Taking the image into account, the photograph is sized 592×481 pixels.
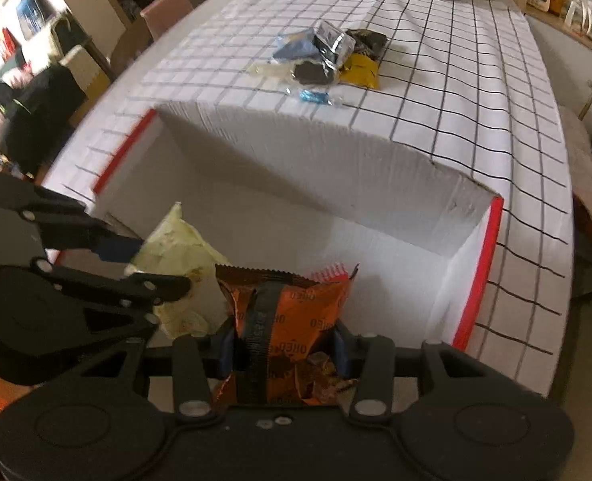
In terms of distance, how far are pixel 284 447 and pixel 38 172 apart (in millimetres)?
1959

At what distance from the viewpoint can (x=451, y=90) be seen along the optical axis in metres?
0.315

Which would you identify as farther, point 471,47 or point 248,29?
point 248,29

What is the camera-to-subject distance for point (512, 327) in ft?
0.660

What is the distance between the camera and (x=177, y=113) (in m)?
0.228

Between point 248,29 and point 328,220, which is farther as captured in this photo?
point 248,29

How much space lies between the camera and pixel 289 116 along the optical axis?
183 millimetres

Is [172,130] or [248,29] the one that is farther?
[248,29]

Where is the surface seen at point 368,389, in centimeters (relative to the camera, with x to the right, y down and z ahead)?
(1.7, 3.5, 6.2)

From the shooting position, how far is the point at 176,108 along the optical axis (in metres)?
0.223

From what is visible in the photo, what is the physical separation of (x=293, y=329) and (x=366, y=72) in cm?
33.8

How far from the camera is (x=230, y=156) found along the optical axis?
0.844ft

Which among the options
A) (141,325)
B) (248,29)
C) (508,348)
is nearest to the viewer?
(141,325)

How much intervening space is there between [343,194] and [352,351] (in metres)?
0.158

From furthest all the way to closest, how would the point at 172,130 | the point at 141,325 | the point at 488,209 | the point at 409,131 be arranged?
1. the point at 409,131
2. the point at 172,130
3. the point at 488,209
4. the point at 141,325

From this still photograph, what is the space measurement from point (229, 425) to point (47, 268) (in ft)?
0.344

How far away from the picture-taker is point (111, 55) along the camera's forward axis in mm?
553

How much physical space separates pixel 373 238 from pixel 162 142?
0.213 meters

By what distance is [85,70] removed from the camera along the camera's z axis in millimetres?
1309

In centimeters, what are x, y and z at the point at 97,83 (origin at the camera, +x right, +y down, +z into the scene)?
(-128.6, -105.9, 143.9)

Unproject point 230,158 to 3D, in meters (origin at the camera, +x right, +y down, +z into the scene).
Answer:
(-0.059, -0.075, 0.259)

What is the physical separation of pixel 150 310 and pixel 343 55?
339 millimetres

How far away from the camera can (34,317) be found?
0.072 meters
